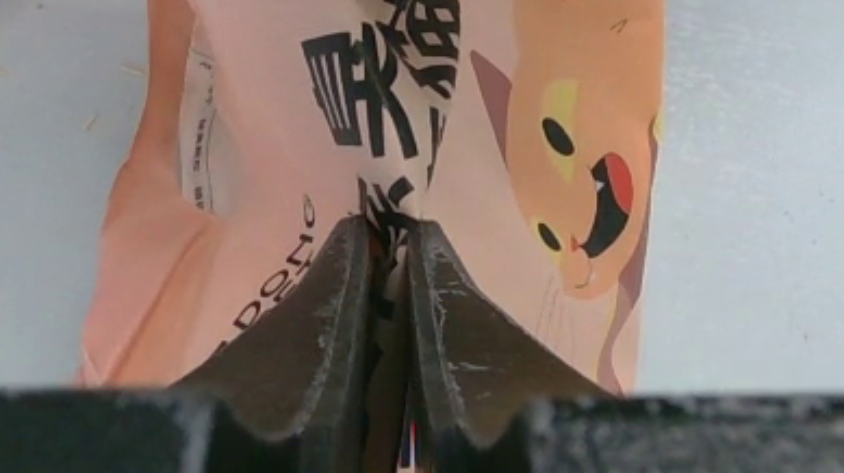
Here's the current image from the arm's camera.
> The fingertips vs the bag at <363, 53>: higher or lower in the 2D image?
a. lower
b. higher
a
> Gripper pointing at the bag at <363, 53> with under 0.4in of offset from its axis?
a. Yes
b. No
b
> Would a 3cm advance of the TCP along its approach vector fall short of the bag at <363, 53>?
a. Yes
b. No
b
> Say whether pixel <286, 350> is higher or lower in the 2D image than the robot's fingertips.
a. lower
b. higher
a
